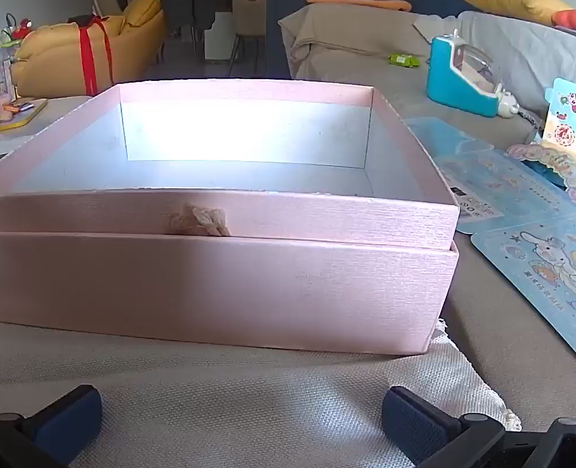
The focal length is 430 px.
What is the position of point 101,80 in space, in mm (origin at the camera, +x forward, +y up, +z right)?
(1626, 677, -765)

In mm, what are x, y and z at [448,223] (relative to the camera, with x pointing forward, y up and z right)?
(135, 4, 53)

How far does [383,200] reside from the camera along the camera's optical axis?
132 mm

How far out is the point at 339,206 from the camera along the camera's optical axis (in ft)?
0.434

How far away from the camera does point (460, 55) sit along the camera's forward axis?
85.2cm

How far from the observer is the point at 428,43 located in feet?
4.911

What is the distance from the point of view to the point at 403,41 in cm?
149.7

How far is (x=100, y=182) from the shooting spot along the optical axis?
0.898 ft

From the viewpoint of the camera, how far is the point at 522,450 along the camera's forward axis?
71mm

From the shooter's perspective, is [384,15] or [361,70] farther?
[384,15]

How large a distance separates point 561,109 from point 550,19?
1.780 feet

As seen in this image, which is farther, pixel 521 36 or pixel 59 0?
pixel 59 0

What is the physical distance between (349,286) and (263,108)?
0.207 m

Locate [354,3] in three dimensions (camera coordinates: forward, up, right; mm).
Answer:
(1562, 943, 288)

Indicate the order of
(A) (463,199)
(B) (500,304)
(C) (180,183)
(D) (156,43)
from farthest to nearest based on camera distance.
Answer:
(D) (156,43) → (A) (463,199) → (B) (500,304) → (C) (180,183)

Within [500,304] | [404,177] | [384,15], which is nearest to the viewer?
[404,177]

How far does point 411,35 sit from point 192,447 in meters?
1.694

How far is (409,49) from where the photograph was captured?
4.905ft

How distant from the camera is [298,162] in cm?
33.1

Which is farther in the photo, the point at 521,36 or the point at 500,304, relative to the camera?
the point at 521,36

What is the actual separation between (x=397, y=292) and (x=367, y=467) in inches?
2.36

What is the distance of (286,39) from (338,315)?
5.674 ft
